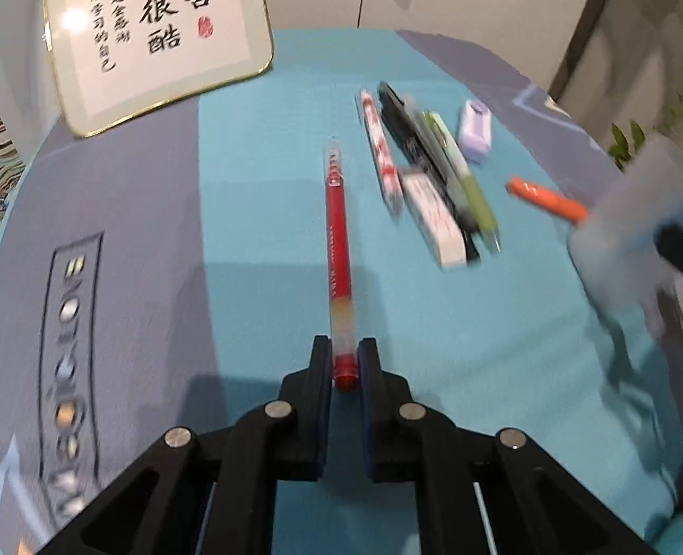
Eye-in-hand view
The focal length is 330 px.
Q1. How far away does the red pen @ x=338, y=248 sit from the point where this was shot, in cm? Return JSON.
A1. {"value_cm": 14.9}

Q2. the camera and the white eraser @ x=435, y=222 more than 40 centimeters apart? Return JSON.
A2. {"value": false}

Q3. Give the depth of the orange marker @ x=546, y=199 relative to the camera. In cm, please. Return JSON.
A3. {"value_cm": 18.5}

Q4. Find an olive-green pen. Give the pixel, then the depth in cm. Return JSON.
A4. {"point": [469, 184], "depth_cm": 18.0}

